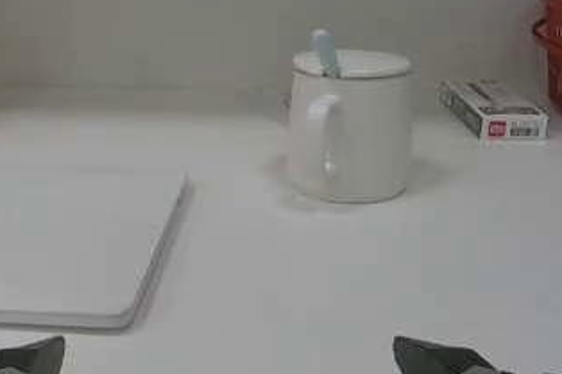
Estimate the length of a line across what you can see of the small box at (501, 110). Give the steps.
Actual size ~ 8.5 cm
Edges: (451, 110), (543, 110)
Apparent size = 543 - 451 = 92 px
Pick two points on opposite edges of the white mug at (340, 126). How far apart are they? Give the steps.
Actual size ~ 8.4 cm
Edges: (290, 126), (410, 126)
Apparent size = 410 - 290 = 120 px
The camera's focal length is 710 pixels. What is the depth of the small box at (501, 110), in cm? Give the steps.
Distance from the camera = focal length * actual size / apparent size = 710 * 8.5 / 92 = 65.6 cm
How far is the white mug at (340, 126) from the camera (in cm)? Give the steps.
Distance from the camera = focal length * actual size / apparent size = 710 * 8.4 / 120 = 49.7 cm
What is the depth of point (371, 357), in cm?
33.3
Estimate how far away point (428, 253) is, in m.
0.430
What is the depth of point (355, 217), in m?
0.481
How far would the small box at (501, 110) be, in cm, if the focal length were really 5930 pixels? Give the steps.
Distance from the camera = focal length * actual size / apparent size = 5930 * 8.5 / 92 = 547.9 cm
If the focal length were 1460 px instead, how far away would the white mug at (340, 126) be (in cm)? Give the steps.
Distance from the camera = focal length * actual size / apparent size = 1460 * 8.4 / 120 = 102.2 cm
